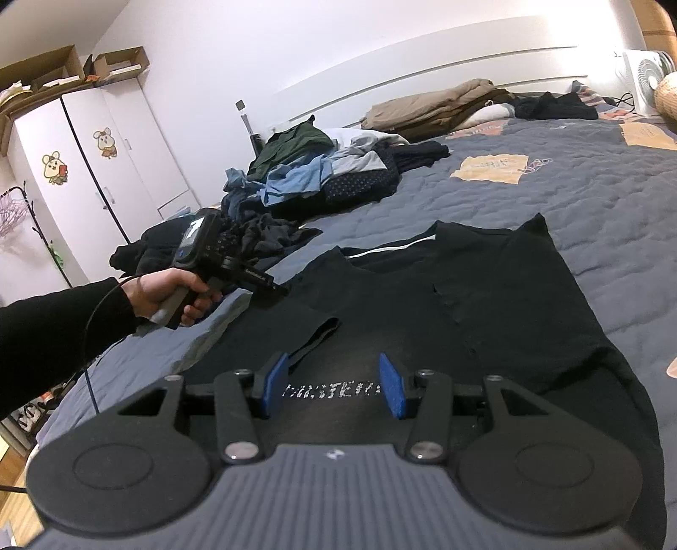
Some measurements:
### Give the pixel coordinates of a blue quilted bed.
(593, 220)

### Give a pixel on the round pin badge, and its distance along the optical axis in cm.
not in this picture

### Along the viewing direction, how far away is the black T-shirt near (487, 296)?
31.3 cm

